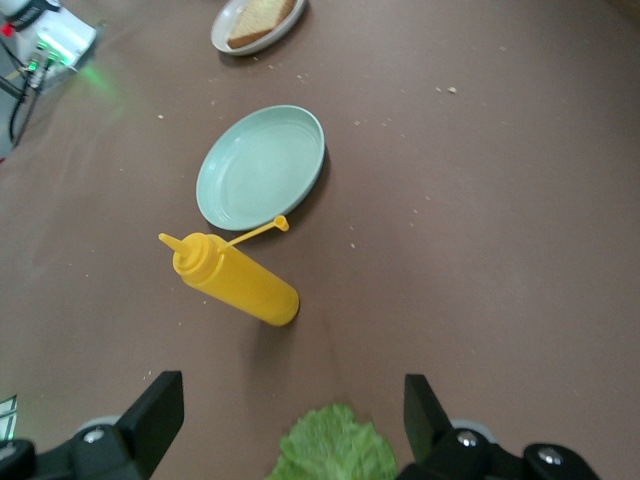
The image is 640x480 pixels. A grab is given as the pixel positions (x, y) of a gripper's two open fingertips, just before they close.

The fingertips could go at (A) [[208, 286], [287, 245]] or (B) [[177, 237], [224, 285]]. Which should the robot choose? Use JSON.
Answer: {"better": "B", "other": "finger_hits_object"}

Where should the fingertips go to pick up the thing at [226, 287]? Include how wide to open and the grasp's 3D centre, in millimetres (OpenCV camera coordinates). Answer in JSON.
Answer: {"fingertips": [[162, 276], [236, 241]], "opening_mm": 74, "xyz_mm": [-100, 14, 311]}

